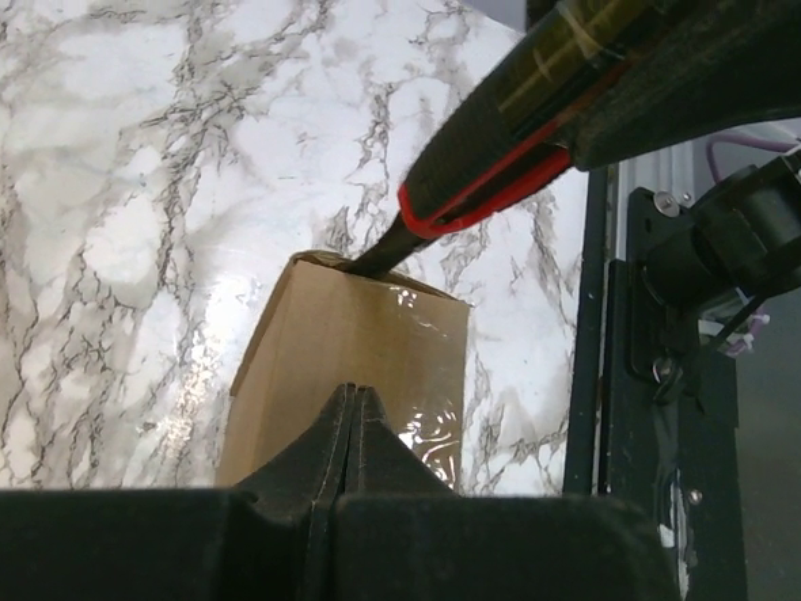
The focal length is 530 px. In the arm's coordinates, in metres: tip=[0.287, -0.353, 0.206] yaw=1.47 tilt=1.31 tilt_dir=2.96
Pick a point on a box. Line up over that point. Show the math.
Box: pixel (391, 335)
Going straight down, the gripper lands at: (275, 488)
Gap right in the picture ≈ 0.011 m
Gap up in the picture ≈ 0.022 m
Picture right, in the arm's axes = (cos(yaw), sin(yaw)) = (cos(1.47), sin(1.47)) = (0.101, 0.995)
Picture up, in the arm's axes = (-sin(yaw), cos(yaw)) = (-0.995, 0.101)
Move = gap right × picture right + gap up × picture up = 0.011 × (0.101, 0.995) + 0.022 × (-0.995, 0.101) = (-0.021, 0.013) m
Target = tip + move = (0.287, -0.353) + (-0.021, 0.013) = (0.266, -0.340) m
Distance to move = √((-0.021)² + 0.013²) = 0.025 m
Lined up to begin with (within 0.02 m)? 0.025 ≥ 0.02, so no
